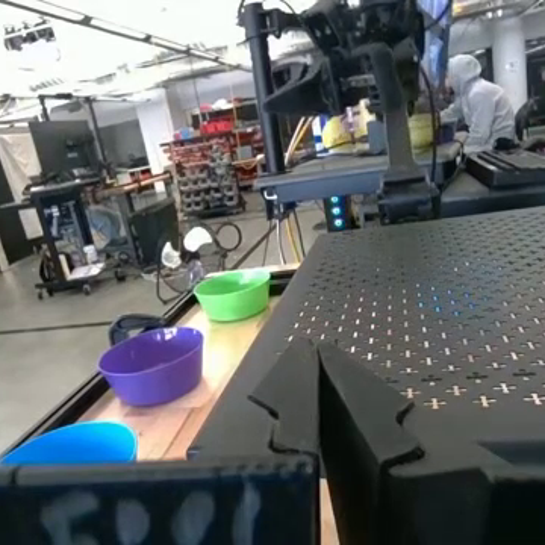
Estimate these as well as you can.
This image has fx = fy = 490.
> Project the fingertip-to-blue bowl seen at x=88, y=441 vector onto the approach axis: how long is it?
23.1 cm
> Estimate how much forward motion is left before the fingertips draw even with the purple bowl seen at x=156, y=377.
30.4 cm
> Where does the purple bowl seen at x=156, y=377 lie vertically with respect to the gripper's line of approach, according to the wrist camera?
19.1 cm down
> Please give the horizontal and the vertical move that line up the jaws with the blue bowl seen at x=88, y=441.
16.5 cm to the left / 20.6 cm down
> Tell me the sideways distance I'd have to cover to line up with the purple bowl seen at x=156, y=377.
12.4 cm to the left
